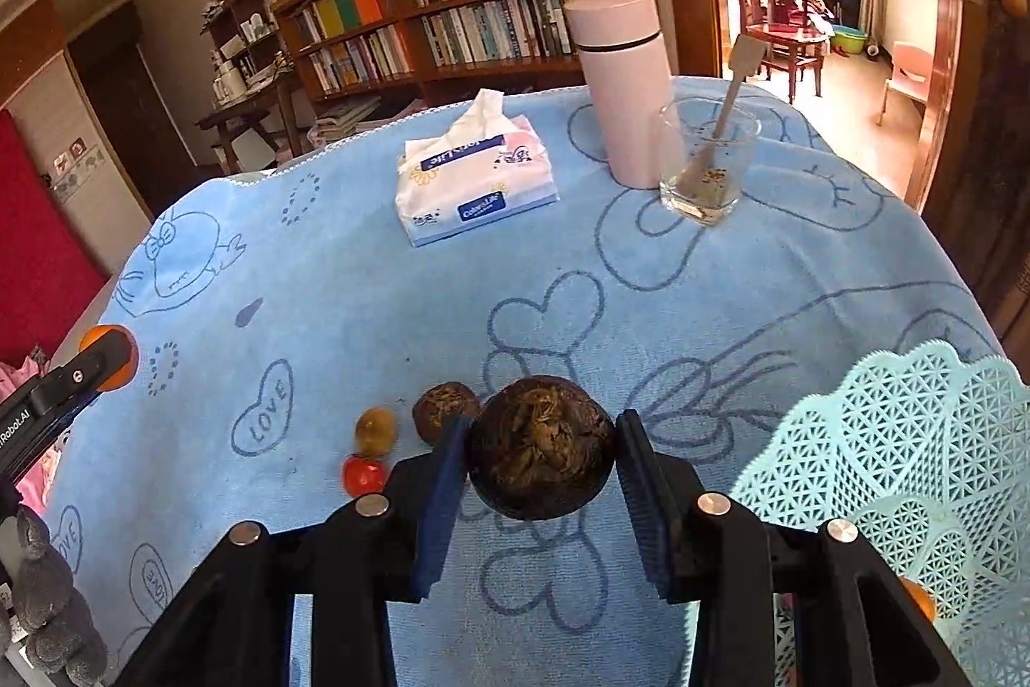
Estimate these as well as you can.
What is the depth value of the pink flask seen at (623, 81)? About 27.3 centimetres.
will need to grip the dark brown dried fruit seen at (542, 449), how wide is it It measures about 4.0 centimetres.
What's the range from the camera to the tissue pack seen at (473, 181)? It's about 32.6 centimetres away.
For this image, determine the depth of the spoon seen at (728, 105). It's roughly 28.3 centimetres from the lens.
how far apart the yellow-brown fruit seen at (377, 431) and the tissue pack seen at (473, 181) roughly 19.7 centimetres
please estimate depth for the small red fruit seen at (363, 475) Estimated at 20.9 centimetres.
